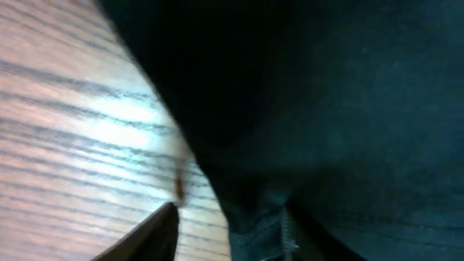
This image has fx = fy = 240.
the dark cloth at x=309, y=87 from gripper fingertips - 5.8 cm
